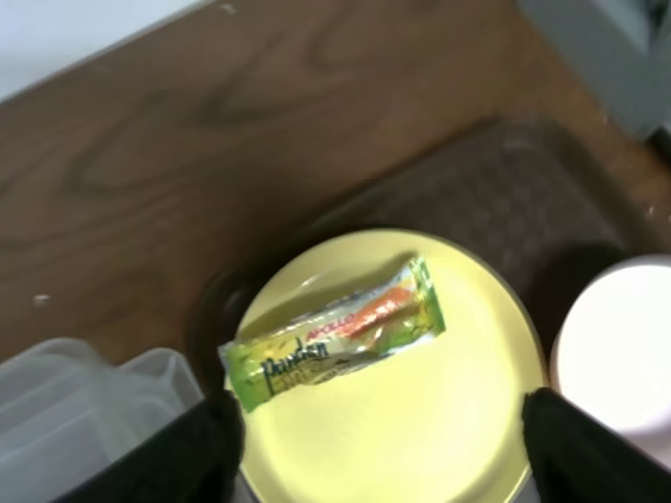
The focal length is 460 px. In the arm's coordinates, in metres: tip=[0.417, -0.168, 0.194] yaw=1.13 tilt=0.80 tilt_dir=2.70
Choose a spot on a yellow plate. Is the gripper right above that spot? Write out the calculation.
Yellow plate: pixel (401, 432)
Going straight down, the gripper lands at: (375, 412)
Error right in the image: about 0.016 m
Error up in the image: about -0.011 m
Image right, in the arm's axes = (cos(yaw), sin(yaw)) = (cos(1.13), sin(1.13)) = (0.427, 0.904)
Image up, in the arm's axes = (-sin(yaw), cos(yaw)) = (-0.904, 0.427)
Move = error right * image right + error up * image up = 0.016 * (0.427, 0.904) + (-0.011) * (-0.904, 0.427) = (0.017, 0.010) m
Target = tip + move = (0.417, -0.168) + (0.017, 0.010) = (0.434, -0.158) m
Length of the move = sqrt(0.017^2 + 0.010^2) = 0.01972 m
Lined up (within 0.02 m)? 0.01972 < 0.02, so yes
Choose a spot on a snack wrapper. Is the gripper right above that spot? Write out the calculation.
Snack wrapper: pixel (337, 340)
Going straight down, the gripper lands at: (375, 412)
Error right in the image: about -0.024 m
Error up in the image: about 0.043 m
Image right, in the arm's axes = (cos(yaw), sin(yaw)) = (cos(1.13), sin(1.13)) = (0.427, 0.904)
Image up, in the arm's axes = (-sin(yaw), cos(yaw)) = (-0.904, 0.427)
Move = error right * image right + error up * image up = -0.024 * (0.427, 0.904) + 0.043 * (-0.904, 0.427) = (-0.049, -0.003) m
Target = tip + move = (0.417, -0.168) + (-0.049, -0.003) = (0.368, -0.171) m
Length of the move = sqrt((-0.049)^2 + (-0.003)^2) = 0.049 m
Lined up (within 0.02 m)? 0.049 >= 0.02, so no
